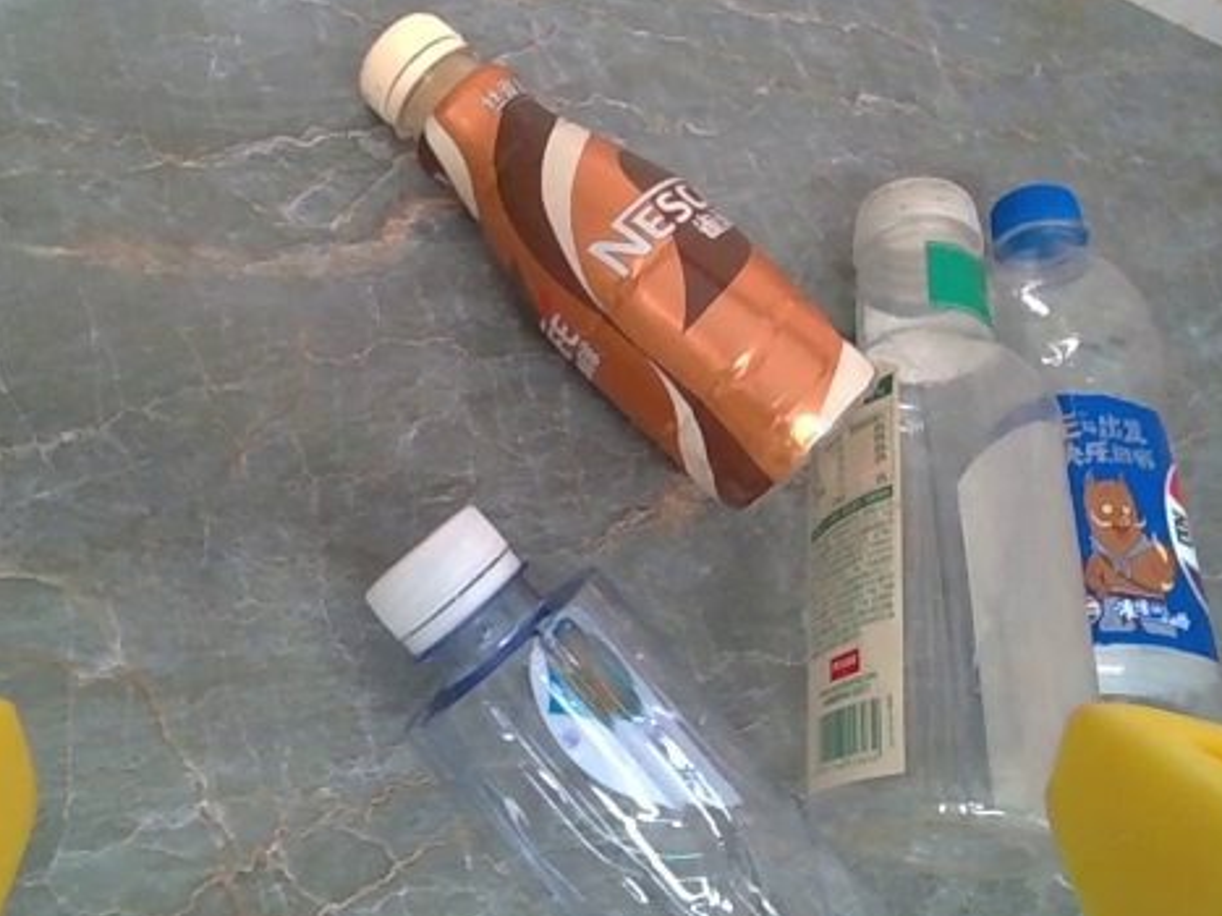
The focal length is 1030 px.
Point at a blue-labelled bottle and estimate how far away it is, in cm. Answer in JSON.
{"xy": [582, 747], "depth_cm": 20.6}
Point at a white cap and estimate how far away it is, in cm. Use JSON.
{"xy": [453, 571], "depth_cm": 21.7}
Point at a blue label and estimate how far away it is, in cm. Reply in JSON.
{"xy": [1147, 598], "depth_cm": 28.1}
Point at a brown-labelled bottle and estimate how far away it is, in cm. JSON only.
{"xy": [647, 289], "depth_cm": 25.7}
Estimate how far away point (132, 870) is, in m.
0.207
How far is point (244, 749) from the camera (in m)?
0.225
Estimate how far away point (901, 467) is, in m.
0.268
